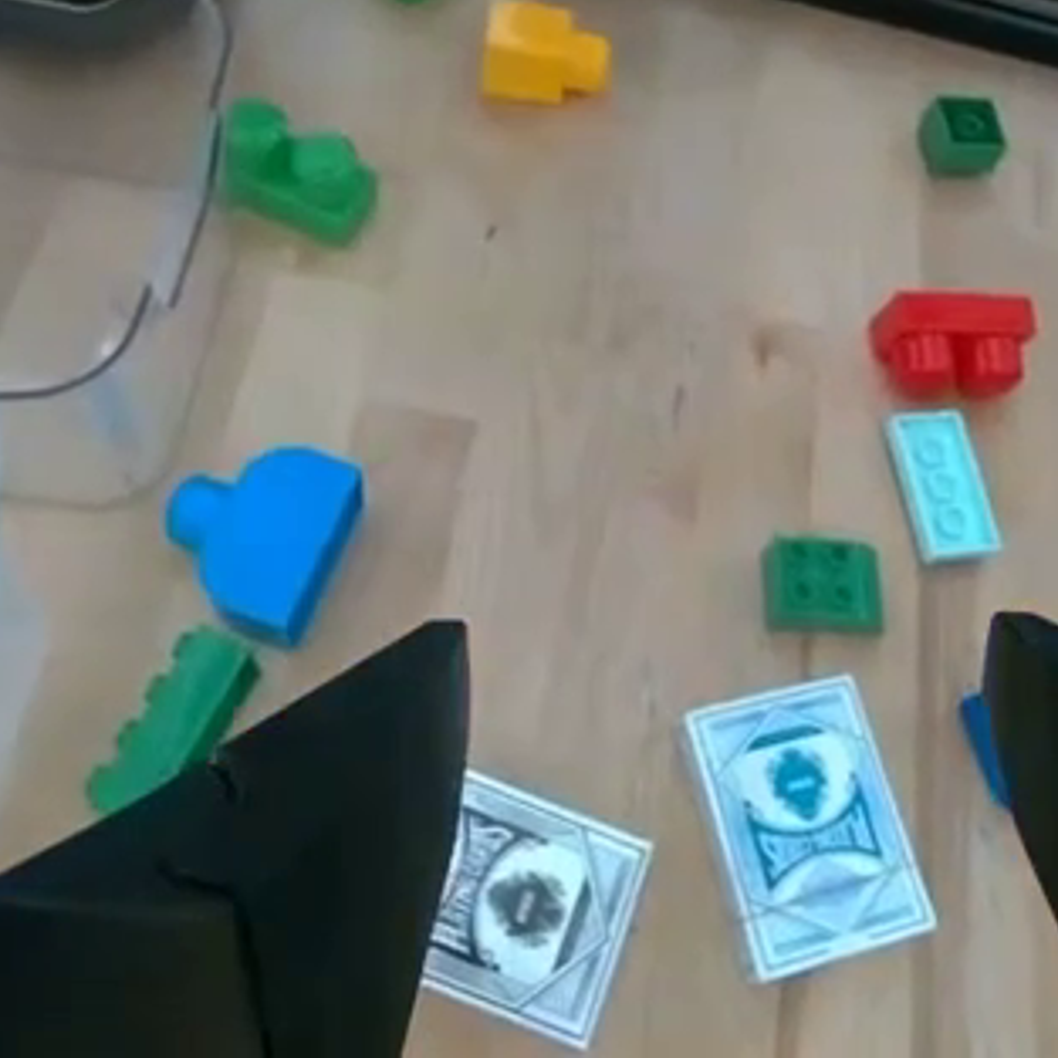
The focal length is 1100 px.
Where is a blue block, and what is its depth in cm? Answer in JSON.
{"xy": [265, 532], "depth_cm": 37.2}
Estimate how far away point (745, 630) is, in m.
0.420
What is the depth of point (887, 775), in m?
0.405
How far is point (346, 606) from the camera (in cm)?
39.6
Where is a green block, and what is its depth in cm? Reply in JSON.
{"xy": [163, 725], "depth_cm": 34.0}
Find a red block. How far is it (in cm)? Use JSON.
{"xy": [958, 343], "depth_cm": 47.2}
